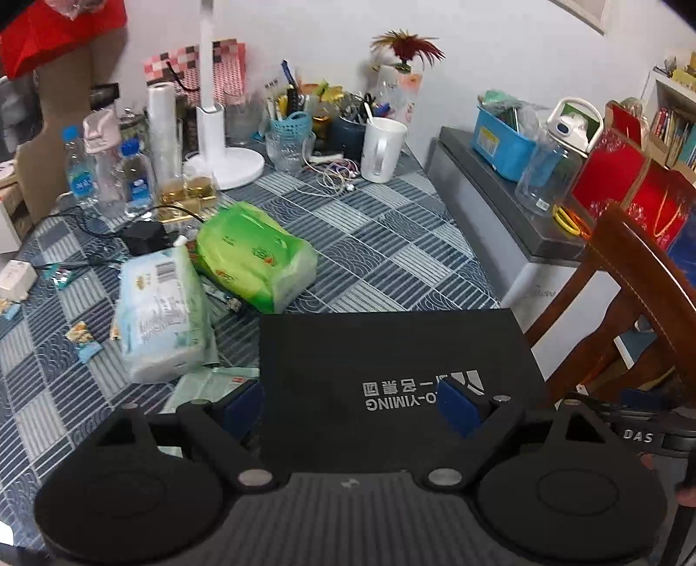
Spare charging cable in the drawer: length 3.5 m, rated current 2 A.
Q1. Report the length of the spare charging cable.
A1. The spare charging cable is 3.5 m long.

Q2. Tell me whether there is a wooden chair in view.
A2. Yes, on the right.

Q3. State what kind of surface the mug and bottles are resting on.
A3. They are on a table with a blue-grey and white patterned checked covering.

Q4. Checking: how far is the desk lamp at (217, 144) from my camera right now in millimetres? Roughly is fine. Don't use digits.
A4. five hundred fifty millimetres

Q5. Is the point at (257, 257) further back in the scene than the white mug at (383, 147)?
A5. no

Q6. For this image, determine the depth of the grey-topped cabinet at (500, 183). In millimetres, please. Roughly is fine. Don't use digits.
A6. five hundred ninety-nine millimetres

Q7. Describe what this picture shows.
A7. A black gripper reaches over a cluttered table holding a flat black box with white lettering, plastic packs, bottles, a white mug and pen holders, with a wooden chair and a cabinet to the right.

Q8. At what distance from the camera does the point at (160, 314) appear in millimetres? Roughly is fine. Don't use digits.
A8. two hundred ninety-eight millimetres

